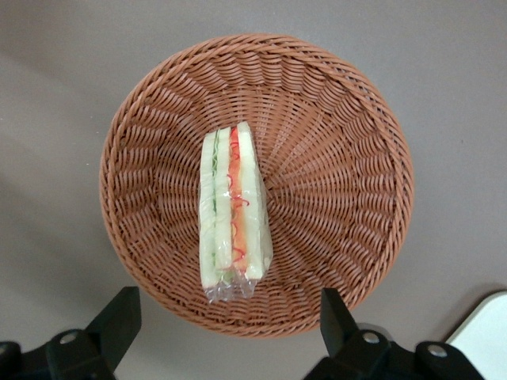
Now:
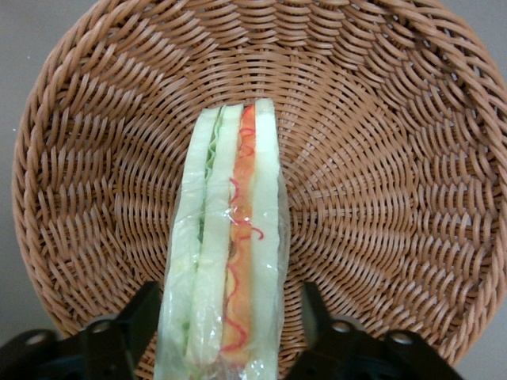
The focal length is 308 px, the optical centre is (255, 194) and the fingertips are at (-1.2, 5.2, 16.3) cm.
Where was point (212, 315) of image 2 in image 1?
[226, 245]
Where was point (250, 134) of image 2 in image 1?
[236, 146]
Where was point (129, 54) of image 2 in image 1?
[157, 108]
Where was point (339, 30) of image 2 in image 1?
[282, 73]
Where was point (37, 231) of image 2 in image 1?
[118, 224]
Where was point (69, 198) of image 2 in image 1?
[131, 202]
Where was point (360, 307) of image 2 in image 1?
[332, 248]
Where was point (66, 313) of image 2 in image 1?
[141, 273]
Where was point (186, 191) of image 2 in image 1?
[203, 186]
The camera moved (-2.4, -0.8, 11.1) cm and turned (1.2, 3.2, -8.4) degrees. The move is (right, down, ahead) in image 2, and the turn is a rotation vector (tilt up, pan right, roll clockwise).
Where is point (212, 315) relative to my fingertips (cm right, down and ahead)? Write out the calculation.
Same point in image 1: (226, 245)
Lens distortion: small
Without the rotation = (226, 245) rotated by (-1.2, -3.2, 8.4) degrees = (201, 246)
Parallax in y = 246 - 315 = -69 px
Pixels from centre = 246 - 194 = 52 px
Depth = (focal length × move down - pixels from centre × move ahead) / parallax = (308 × (-0.8) - 52 × 11.1) / (-69) = (-246.4 - 577.2) / (-69) = -823.6 / (-69) = 11.9 cm
Right of the camera = (x - centre x) × depth / focal length = (212 - 255) × 11.9 / 308 = -1.7 cm
Down from the camera = (y - centre y) × depth / focal length = (315 - 194) × 11.9 / 308 = 4.7 cm
Offset = (right, down, depth) - fingertips = (-1.7, 4.7, 11.9) - (-1.2, 5.2, 16.3) = (-0.5, -0.5, -4.4) cm
Between the fingers? maybe
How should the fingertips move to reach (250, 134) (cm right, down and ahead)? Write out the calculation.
Same point in image 1: (236, 146)
Lens distortion: small
Without the rotation = (236, 146) rotated by (-1.2, -3.2, 8.4) degrees = (226, 149)
Parallax in x = 226 - 250 = -24 px
Pixels from centre = 226 - 255 = -29 px
Depth = (focal length × move right - pixels from centre × move ahead) / parallax = (308 × (-2.4) - (-29) × 11.1) / (-24) = (-739.2 - (-321.9)) / (-24) = -417.3 / (-24) = 17.4 cm
Right of the camera = (x - centre x) × depth / focal length = (250 - 255) × 17.4 / 308 = -0.3 cm
Down from the camera = (y - centre y) × depth / focal length = (134 - 194) × 17.4 / 308 = -3.4 cm
Offset = (right, down, depth) - fingertips = (-0.3, -3.4, 17.4) - (-1.2, 5.2, 16.3) = (0.9, -8.6, 1.1) cm
Between the fingers? no
